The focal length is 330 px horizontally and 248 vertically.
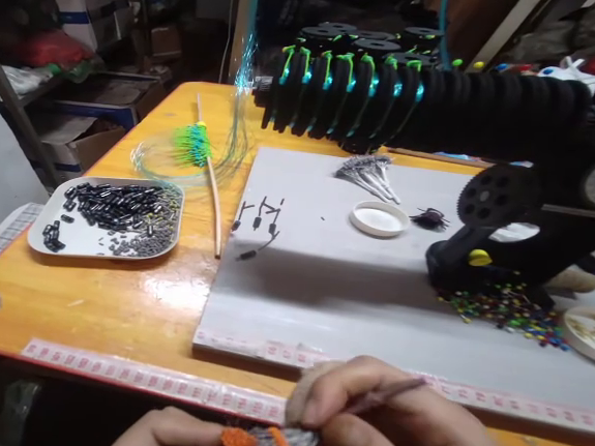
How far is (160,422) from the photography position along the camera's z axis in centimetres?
14.7

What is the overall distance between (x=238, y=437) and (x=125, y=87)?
59.57 inches

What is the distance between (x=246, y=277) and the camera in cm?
27.6

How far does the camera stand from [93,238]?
0.905 ft

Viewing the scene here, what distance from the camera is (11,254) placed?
24.0 centimetres

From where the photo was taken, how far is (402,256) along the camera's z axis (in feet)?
1.119

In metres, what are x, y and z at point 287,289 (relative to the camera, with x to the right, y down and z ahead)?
(-0.009, 0.071, 0.278)

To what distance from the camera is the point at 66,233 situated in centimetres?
27.2

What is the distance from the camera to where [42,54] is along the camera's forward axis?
800 millimetres

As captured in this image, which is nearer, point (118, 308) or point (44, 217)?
point (118, 308)

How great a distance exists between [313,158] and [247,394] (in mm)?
339

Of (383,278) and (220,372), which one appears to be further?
(383,278)

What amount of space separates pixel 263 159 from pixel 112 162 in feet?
0.622

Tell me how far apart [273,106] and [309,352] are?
0.213 m

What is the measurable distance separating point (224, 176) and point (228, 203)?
65 millimetres

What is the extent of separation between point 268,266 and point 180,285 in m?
0.078

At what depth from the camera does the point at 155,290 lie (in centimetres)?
25.8

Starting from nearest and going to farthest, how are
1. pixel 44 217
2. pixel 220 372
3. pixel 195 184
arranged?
pixel 220 372, pixel 44 217, pixel 195 184

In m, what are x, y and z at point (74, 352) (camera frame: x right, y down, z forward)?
(-0.154, 0.122, 0.203)

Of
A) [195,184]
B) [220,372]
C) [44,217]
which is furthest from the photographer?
[195,184]

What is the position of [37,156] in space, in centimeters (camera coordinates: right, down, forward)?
(-75.1, -26.3, 79.9)

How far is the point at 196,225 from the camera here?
327 mm

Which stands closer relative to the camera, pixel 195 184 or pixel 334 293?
pixel 334 293
